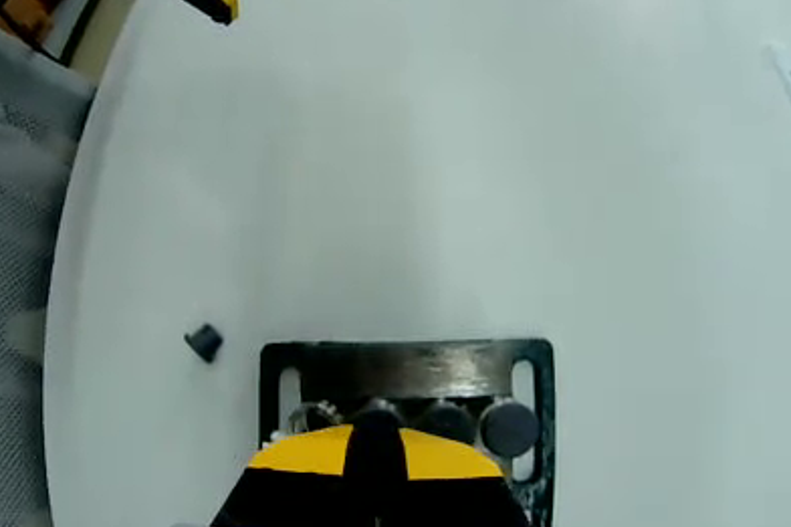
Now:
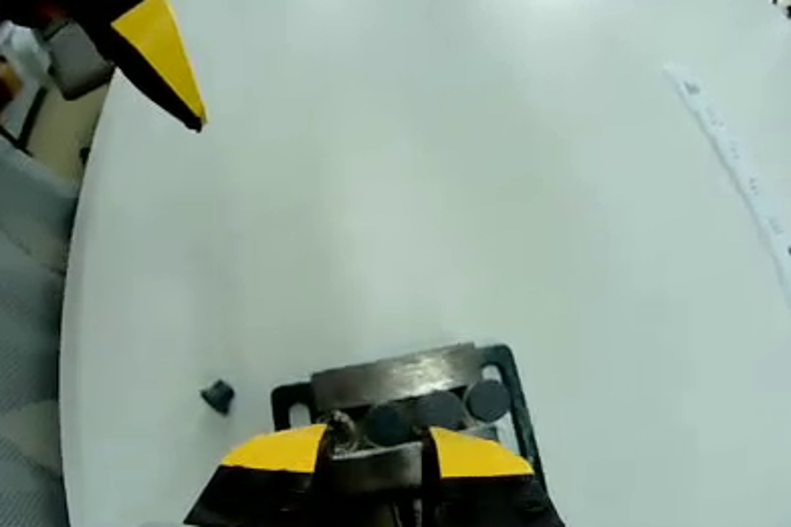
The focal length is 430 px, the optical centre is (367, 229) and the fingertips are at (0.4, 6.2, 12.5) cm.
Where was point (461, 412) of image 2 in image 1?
[473, 435]
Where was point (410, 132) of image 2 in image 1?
[480, 65]
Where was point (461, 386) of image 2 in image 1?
[483, 397]
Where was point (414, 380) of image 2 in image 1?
[429, 378]
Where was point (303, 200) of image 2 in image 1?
[348, 139]
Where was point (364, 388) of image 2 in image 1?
[367, 377]
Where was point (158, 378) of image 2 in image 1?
[154, 317]
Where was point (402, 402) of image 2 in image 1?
[407, 403]
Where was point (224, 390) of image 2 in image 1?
[211, 337]
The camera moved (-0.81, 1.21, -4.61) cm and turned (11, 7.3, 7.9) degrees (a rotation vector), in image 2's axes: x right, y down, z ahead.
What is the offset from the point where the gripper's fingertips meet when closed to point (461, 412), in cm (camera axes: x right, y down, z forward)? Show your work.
Match in image 1: (473, 435)
Lens distortion: significant, but it mostly cancels in the depth
Without the rotation = (473, 435) rotated by (-11, -7.3, -7.9) degrees = (461, 525)
Parallax in y = 525 - 412 = 113 px
Pixels from centre = 525 - 229 = 296 px
Depth = (focal length * move down - pixels from centre * move ahead) / parallax = (430 * 1.21 - 296 * (-4.61)) / 113 = (520.3 - (-1364.56)) / 113 = 1884.86 / 113 = 16.7 cm
Right of the camera ≈ 3.9 cm
Down from the camera ≈ 7.7 cm
Offset = (right, down, depth) - fingertips = (3.9, 7.7, 16.7) - (0.4, 6.2, 12.5) = (3.5, 1.5, 4.2) cm
Is that point where the fingertips would close? no
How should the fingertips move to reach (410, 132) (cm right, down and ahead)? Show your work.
Match in image 1: (480, 65)
Lens distortion: too large to triangulate
Depth by eye ≈ 31.7 cm
Right of the camera ≈ 3.2 cm
Down from the camera ≈ -7.3 cm
Offset = (right, down, depth) - fingertips = (3.2, -7.3, 31.7) - (0.4, 6.2, 12.5) = (2.8, -13.5, 19.2) cm
Is that point where the fingertips would close? no
